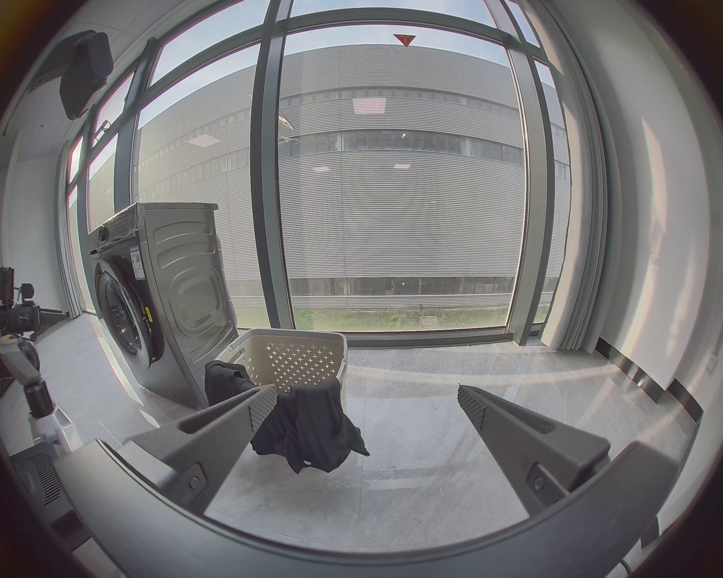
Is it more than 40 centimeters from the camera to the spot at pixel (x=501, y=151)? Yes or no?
Yes
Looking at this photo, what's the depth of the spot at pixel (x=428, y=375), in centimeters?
Approx. 87.3 centimeters
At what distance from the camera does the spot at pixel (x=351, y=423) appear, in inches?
Approx. 15.9 inches
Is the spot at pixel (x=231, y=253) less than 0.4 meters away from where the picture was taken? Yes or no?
No
